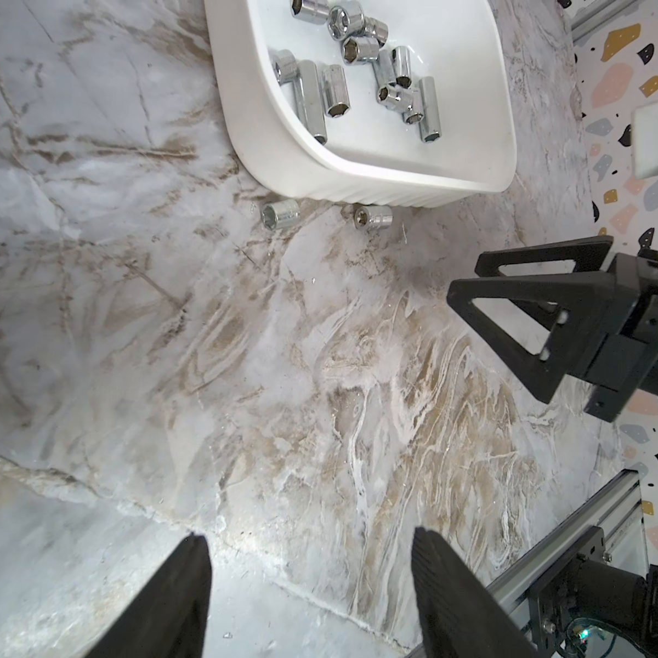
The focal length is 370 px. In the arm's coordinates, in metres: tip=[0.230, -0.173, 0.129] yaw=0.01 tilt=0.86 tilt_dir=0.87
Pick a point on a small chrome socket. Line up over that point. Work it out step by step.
Small chrome socket: at (335, 85)
Going straight down, the gripper lands at: (173, 477)
Offset right in the picture ≈ 0.090 m
Offset up in the picture ≈ 0.236 m
Picture right, in the arm's axes = (cos(yaw), sin(yaw)) = (cos(0.01), sin(0.01)) = (1.000, 0.010)
Picture up, in the arm's axes = (-sin(yaw), cos(yaw)) = (-0.010, 1.000)
Move = offset right × picture right + offset up × picture up = 0.090 × (1.000, 0.010) + 0.236 × (-0.010, 1.000) = (0.088, 0.237) m
Target = tip + move = (0.230, -0.173) + (0.088, 0.237) = (0.318, 0.064) m
Distance to move = √(0.088² + 0.237²) = 0.253 m
Lined up before moving (within 0.02 m)? 0.253 ≥ 0.02, so no
